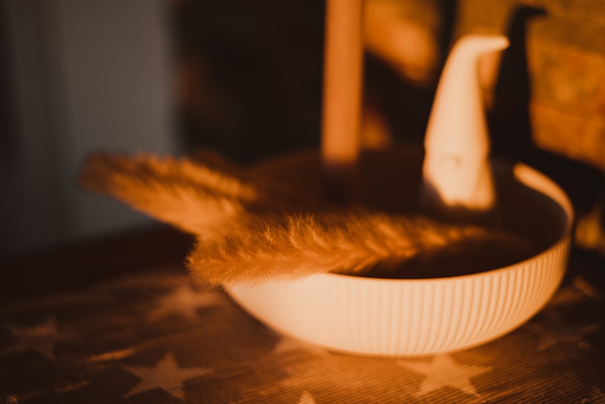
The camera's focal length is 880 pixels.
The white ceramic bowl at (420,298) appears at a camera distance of 55.0 centimetres.
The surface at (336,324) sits 56.8 centimetres from the camera.
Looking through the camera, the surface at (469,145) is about 63.1 centimetres away.
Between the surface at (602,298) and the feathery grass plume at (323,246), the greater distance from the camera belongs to the surface at (602,298).
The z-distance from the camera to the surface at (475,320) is 56.6 centimetres.
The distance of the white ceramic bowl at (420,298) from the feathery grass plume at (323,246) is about 6.9 centimetres.
